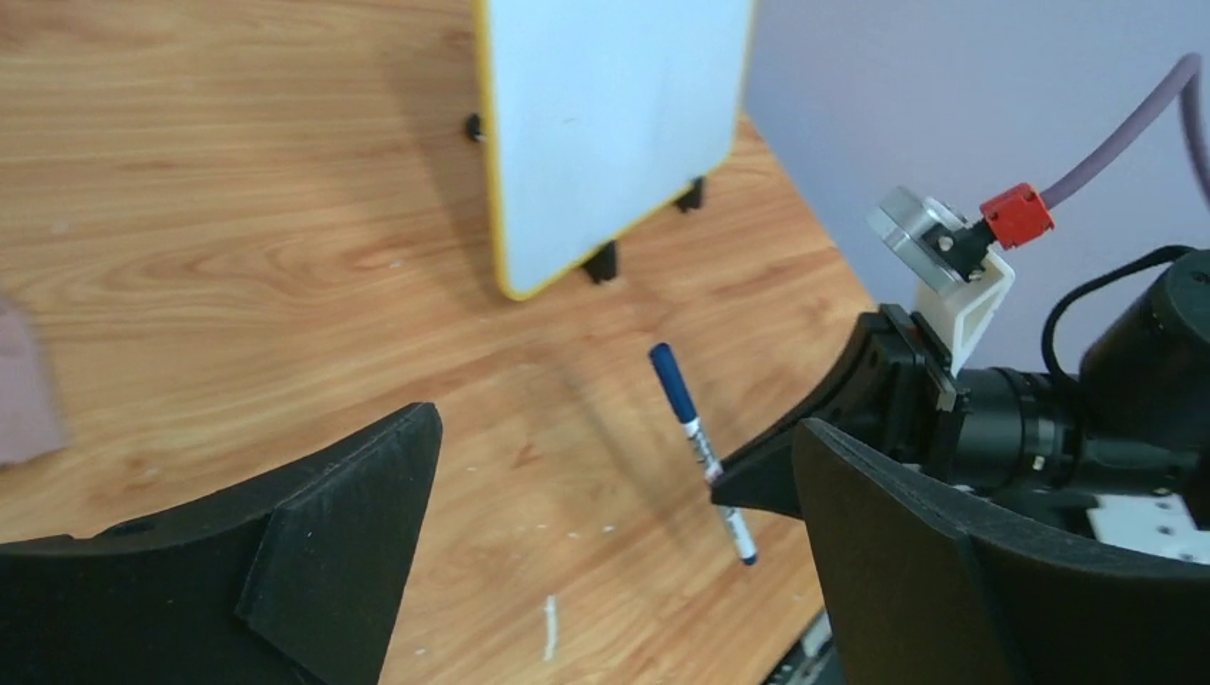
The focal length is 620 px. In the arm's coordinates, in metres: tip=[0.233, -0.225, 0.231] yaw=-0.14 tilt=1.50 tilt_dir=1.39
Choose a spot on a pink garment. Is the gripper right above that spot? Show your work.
Pink garment: pixel (32, 428)
Where the gripper would land: (388, 603)
Error right in the image ≈ -0.162 m
Error up in the image ≈ 0.043 m
Image right, in the arm's axes = (cos(yaw), sin(yaw)) = (cos(-0.14), sin(-0.14)) = (0.990, -0.140)
Image up, in the arm's axes = (-sin(yaw), cos(yaw)) = (0.140, 0.990)
Move = error right × image right + error up × image up = -0.162 × (0.990, -0.140) + 0.043 × (0.140, 0.990) = (-0.154, 0.065) m
Target = tip + move = (0.233, -0.225) + (-0.154, 0.065) = (0.079, -0.160) m
Length of the move = √((-0.154)² + 0.065²) = 0.167 m
Lined up (within 0.02 m)? 0.167 ≥ 0.02, so no
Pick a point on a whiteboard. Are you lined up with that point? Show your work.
Whiteboard: pixel (611, 74)
Where the gripper would land: (388, 603)
Error right in the image ≈ 0.038 m
Error up in the image ≈ 0.307 m
Image right, in the arm's axes = (cos(yaw), sin(yaw)) = (cos(-0.14), sin(-0.14)) = (0.990, -0.140)
Image up, in the arm's axes = (-sin(yaw), cos(yaw)) = (0.140, 0.990)
Move = error right × image right + error up × image up = 0.038 × (0.990, -0.140) + 0.307 × (0.140, 0.990) = (0.081, 0.299) m
Target = tip + move = (0.233, -0.225) + (0.081, 0.299) = (0.314, 0.074) m
Length of the move = √(0.081² + 0.299²) = 0.310 m
Lined up (within 0.02 m)? 0.310 ≥ 0.02, so no
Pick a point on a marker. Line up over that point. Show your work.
Marker: pixel (708, 460)
Where the gripper would land: (388, 603)
Error right in the image ≈ 0.124 m
Error up in the image ≈ 0.070 m
Image right, in the arm's axes = (cos(yaw), sin(yaw)) = (cos(-0.14), sin(-0.14)) = (0.990, -0.140)
Image up, in the arm's axes = (-sin(yaw), cos(yaw)) = (0.140, 0.990)
Move = error right × image right + error up × image up = 0.124 × (0.990, -0.140) + 0.070 × (0.140, 0.990) = (0.133, 0.052) m
Target = tip + move = (0.233, -0.225) + (0.133, 0.052) = (0.366, -0.173) m
Length of the move = √(0.133² + 0.052²) = 0.143 m
Lined up before the move (within 0.02 m)? 0.143 ≥ 0.02, so no
